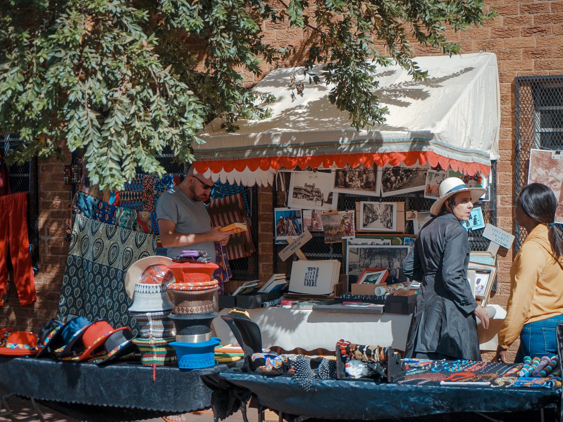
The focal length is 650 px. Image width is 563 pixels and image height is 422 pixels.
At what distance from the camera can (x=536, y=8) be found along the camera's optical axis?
20.0 feet

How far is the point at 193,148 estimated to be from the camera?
17.6 feet

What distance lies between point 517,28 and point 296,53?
223 cm

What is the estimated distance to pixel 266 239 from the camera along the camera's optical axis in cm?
695

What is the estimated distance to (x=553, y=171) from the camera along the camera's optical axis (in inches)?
235

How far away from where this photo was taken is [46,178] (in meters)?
8.05

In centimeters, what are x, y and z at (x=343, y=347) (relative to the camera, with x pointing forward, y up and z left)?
(364, -76, -35)

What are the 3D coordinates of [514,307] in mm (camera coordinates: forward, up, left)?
(3930, -582, -1408)

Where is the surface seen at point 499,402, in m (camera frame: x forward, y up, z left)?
(3.23, -0.95, -1.08)

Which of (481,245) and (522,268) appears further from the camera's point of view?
(481,245)

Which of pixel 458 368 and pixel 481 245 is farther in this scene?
pixel 481 245

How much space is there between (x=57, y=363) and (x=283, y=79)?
361cm

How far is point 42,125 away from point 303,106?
243cm

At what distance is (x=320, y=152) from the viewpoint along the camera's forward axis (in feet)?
16.3

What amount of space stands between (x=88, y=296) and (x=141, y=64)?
4127 mm

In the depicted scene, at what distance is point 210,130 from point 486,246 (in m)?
2.85

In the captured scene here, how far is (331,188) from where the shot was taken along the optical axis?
21.7ft

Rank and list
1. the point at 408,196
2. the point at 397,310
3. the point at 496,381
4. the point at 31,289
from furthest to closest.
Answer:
the point at 31,289 > the point at 408,196 > the point at 397,310 > the point at 496,381

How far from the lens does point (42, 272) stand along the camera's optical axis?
26.5ft

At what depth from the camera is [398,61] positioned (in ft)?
18.5

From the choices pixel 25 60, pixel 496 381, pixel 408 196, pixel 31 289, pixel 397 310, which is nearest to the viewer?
pixel 496 381

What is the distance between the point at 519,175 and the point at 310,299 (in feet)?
7.44

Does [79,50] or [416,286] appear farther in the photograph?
[416,286]
